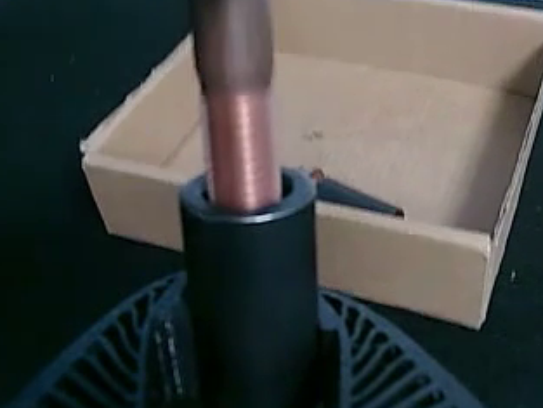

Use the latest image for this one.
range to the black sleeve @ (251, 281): 10.9 centimetres
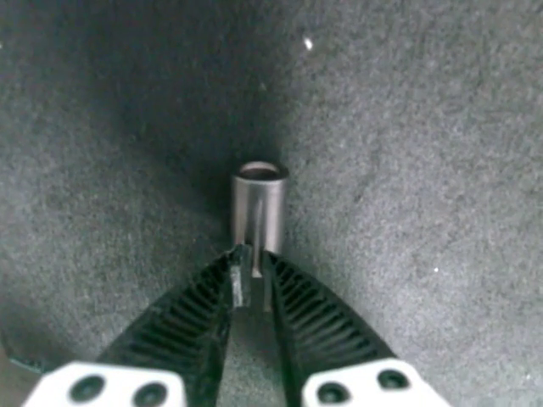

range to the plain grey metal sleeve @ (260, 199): 12.0 centimetres
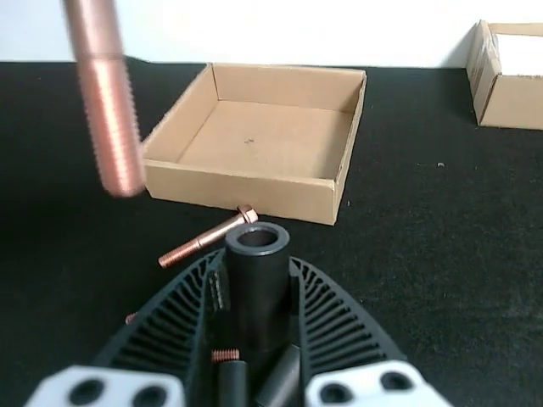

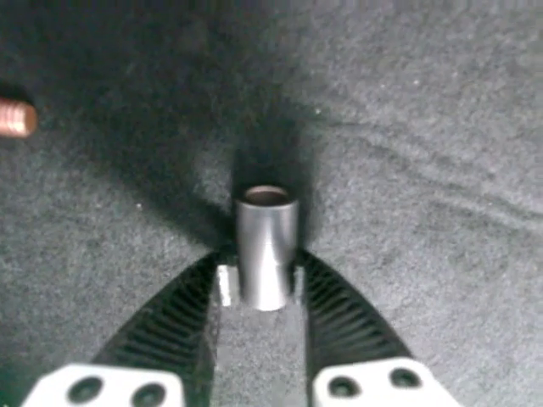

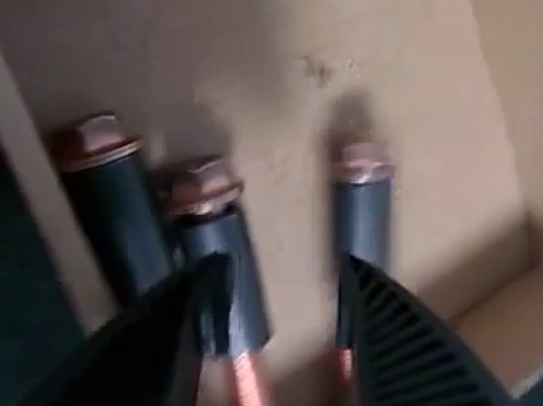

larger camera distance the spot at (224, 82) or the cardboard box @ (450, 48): the cardboard box @ (450, 48)
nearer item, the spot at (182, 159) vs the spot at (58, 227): the spot at (58, 227)
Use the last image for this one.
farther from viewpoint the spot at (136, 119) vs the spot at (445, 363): the spot at (136, 119)
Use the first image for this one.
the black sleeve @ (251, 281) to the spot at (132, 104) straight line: 21.8 centimetres
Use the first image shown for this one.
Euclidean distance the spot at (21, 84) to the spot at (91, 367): 33.4 centimetres
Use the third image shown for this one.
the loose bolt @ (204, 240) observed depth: 27.8 centimetres
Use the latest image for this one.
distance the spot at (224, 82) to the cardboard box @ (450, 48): 8.2 centimetres
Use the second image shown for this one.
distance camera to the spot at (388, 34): 11.1 centimetres
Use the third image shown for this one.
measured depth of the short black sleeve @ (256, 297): 11.7 centimetres
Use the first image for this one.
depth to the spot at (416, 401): 10.1 centimetres
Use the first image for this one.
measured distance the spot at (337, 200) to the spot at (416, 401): 20.9 centimetres
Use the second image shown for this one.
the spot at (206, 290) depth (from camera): 10.6 centimetres
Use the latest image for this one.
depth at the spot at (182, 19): 16.4 centimetres
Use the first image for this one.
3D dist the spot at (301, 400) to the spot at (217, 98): 5.0 centimetres
